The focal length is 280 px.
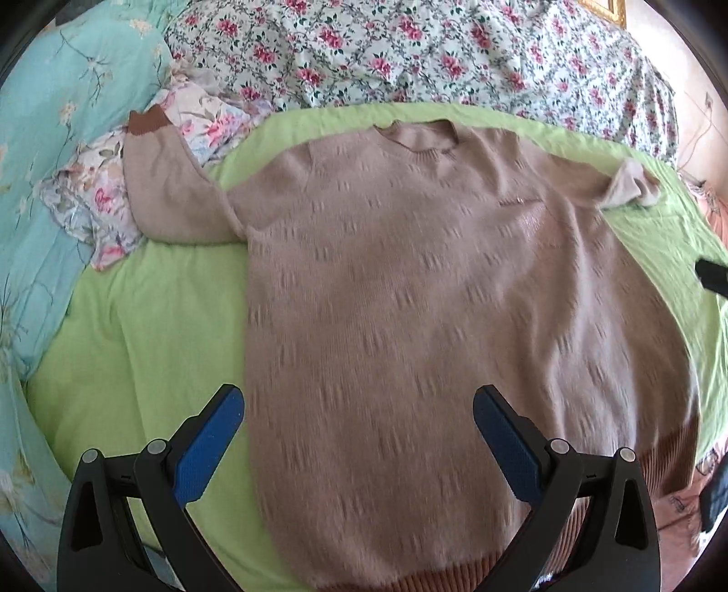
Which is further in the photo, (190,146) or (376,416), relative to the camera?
(190,146)

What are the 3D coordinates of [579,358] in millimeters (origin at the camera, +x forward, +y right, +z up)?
(177, 183, -43)

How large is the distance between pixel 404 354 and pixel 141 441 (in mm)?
231

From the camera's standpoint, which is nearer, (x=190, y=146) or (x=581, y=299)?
(x=581, y=299)

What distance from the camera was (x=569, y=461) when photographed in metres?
0.052

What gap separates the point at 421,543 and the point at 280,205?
354 millimetres

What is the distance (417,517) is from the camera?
138mm

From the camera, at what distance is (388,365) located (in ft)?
0.632

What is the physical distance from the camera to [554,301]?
0.688 feet

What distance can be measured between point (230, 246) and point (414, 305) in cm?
21.6

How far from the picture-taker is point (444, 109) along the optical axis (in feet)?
1.411

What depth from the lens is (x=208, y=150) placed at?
0.385 meters

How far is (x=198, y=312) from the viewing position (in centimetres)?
24.4

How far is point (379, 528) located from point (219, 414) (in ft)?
0.434

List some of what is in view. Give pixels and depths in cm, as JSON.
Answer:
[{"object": "beige sweater", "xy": [410, 319], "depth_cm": 21.3}]

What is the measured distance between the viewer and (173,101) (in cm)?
32.9

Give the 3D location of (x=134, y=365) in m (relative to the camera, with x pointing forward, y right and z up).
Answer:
(0.202, -0.215, -0.057)

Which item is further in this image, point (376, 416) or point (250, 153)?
point (250, 153)
